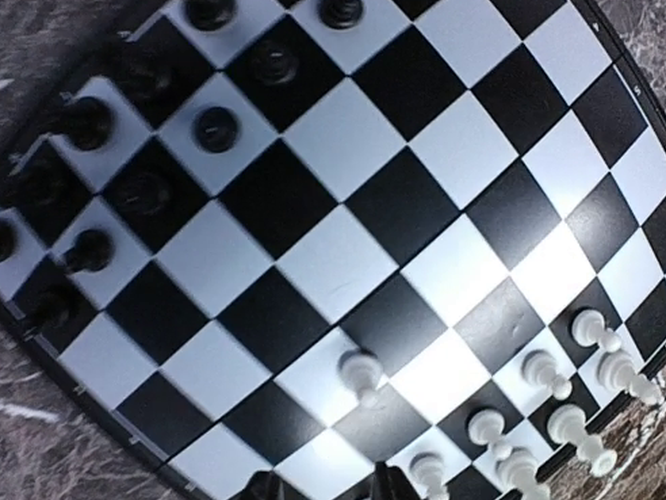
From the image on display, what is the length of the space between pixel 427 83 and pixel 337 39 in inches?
1.38

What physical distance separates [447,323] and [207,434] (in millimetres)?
107

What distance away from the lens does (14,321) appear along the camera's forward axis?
6.31 inches

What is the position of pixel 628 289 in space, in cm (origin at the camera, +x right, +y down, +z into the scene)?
(13.4, 1.8, 18.1)

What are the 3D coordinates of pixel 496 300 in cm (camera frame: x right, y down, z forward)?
(6.4, 2.0, 17.5)

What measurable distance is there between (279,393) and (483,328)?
8.4cm

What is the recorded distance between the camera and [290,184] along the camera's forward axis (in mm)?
159

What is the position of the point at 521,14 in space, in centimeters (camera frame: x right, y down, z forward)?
(7.4, -9.0, 15.4)

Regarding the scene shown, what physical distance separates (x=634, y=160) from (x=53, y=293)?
245 mm

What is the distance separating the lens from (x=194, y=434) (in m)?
0.176

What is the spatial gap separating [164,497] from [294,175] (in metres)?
0.171

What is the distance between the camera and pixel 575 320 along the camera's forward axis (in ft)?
0.587

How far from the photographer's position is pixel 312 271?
0.166 metres

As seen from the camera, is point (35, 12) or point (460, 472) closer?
point (35, 12)

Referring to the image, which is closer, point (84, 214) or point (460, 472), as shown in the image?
point (84, 214)

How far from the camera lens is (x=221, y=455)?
0.179m

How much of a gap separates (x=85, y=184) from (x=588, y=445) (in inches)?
8.83

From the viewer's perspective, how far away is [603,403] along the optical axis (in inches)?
7.56

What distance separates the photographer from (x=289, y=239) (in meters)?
0.163

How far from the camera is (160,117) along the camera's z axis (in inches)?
5.90

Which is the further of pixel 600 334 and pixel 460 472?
pixel 460 472
